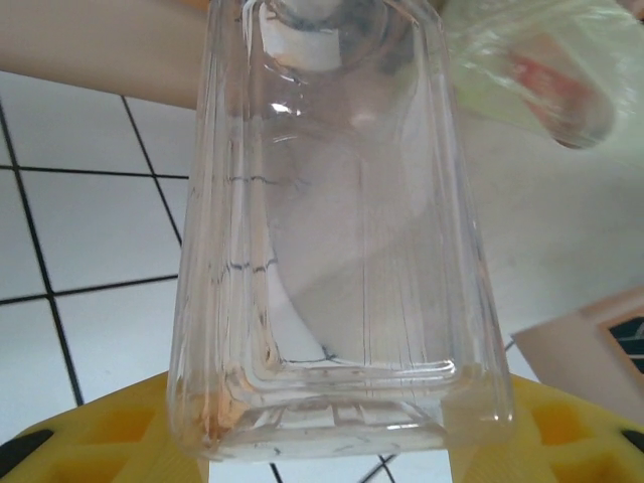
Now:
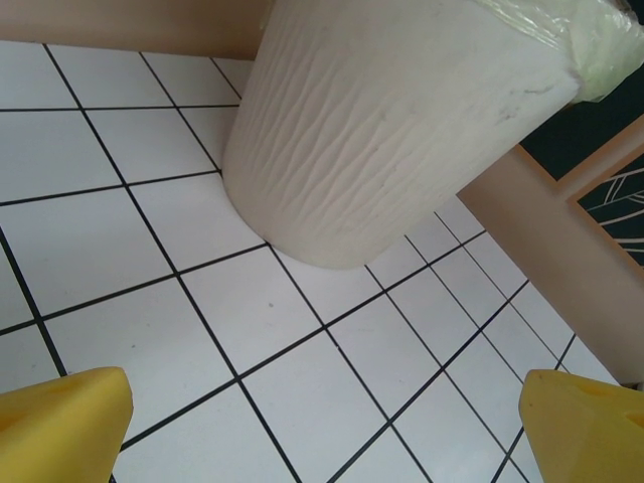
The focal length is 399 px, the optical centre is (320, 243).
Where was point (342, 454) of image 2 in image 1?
out of view
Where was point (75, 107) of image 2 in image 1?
[148, 172]
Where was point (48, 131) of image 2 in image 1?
[119, 200]
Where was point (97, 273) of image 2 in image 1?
hidden
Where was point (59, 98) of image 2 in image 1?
[133, 160]
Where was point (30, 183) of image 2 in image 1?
[97, 266]
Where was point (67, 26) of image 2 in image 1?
[150, 81]
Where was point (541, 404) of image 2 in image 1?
on the gripper
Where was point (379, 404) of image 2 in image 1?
out of view
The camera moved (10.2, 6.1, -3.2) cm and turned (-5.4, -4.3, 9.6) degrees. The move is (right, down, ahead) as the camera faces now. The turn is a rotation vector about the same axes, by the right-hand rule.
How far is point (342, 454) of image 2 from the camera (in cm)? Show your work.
Same point in image 1: out of view, so can't triangulate
Depth by eye ≈ 30.9 cm
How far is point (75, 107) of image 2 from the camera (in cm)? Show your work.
Same point in image 1: (148, 172)
Lens distortion: small
Without the rotation = (148, 172) rotated by (5.4, 4.3, -9.6) degrees = (167, 163)
Disparity in x = 167 - 75 = 92 px
Pixels from centre = 167 - 320 = -153 px
Depth = (focal length · move right - pixels from centre · move ahead) / disparity = (399 · 10.2 - (-153) · (-3.2)) / 92 = (4069.8 - 489.6) / 92 = 3580.2 / 92 = 38.9 cm
